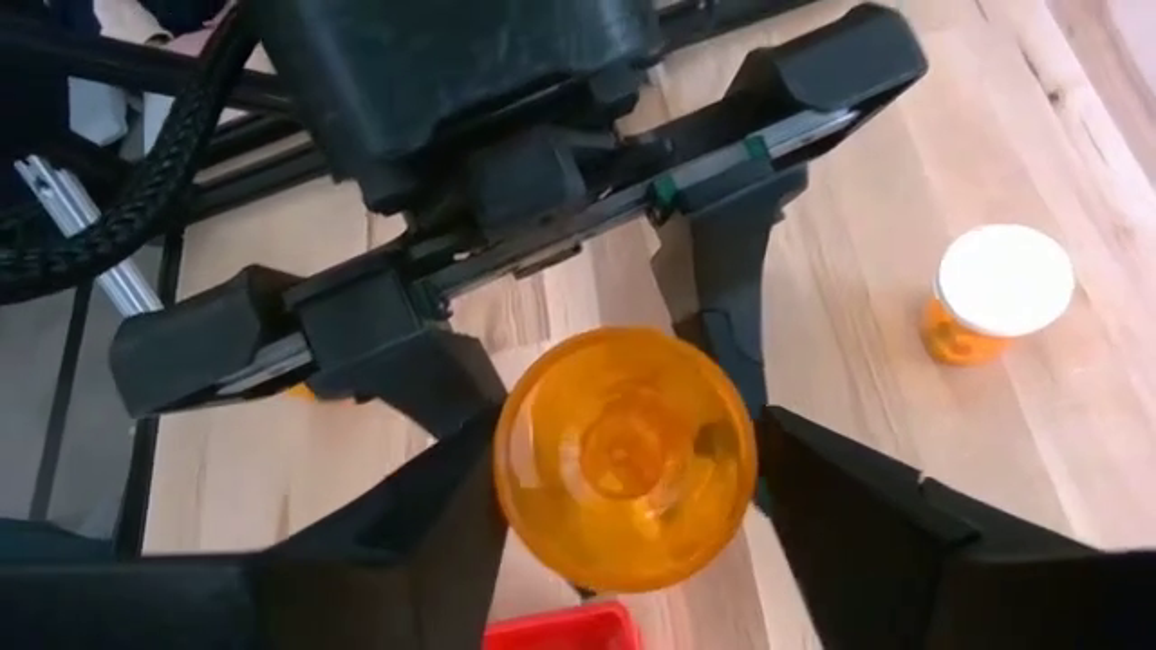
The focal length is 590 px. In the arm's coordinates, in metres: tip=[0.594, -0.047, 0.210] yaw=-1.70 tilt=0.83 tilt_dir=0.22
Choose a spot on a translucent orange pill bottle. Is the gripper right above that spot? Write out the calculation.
Translucent orange pill bottle: pixel (624, 441)
Going straight down, the gripper lands at: (643, 425)
Gap right in the image ≈ -0.003 m
Gap up in the image ≈ -0.003 m
Image right, in the arm's axes = (cos(yaw), sin(yaw)) = (cos(-1.70), sin(-1.70)) = (-0.129, -0.992)
Image up, in the arm's axes = (-sin(yaw), cos(yaw)) = (0.992, -0.129)
Move = gap right × image right + gap up × image up = -0.003 × (-0.129, -0.992) + (-0.003) × (0.992, -0.129) = (-0.003, 0.003) m
New position = tip + move = (0.594, -0.047) + (-0.003, 0.003) = (0.591, -0.044) m
Distance to move = √((-0.003)² + 0.003²) = 0.004 m
Lined up (within 0.02 m)? 0.004 < 0.02, so yes
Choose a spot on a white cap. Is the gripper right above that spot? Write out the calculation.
White cap: pixel (1005, 282)
Going straight down, the gripper lands at: (643, 425)
Gap right in the image ≈ 0.110 m
Gap up in the image ≈ 0.079 m
Image right, in the arm's axes = (cos(yaw), sin(yaw)) = (cos(-1.70), sin(-1.70)) = (-0.129, -0.992)
Image up, in the arm's axes = (-sin(yaw), cos(yaw)) = (0.992, -0.129)
Move = gap right × image right + gap up × image up = 0.110 × (-0.129, -0.992) + 0.079 × (0.992, -0.129) = (0.064, -0.119) m
New position = tip + move = (0.594, -0.047) + (0.064, -0.119) = (0.658, -0.166) m
Distance to move = √(0.064² + (-0.119)²) = 0.135 m
Lined up (within 0.02 m)? 0.135 ≥ 0.02, so no
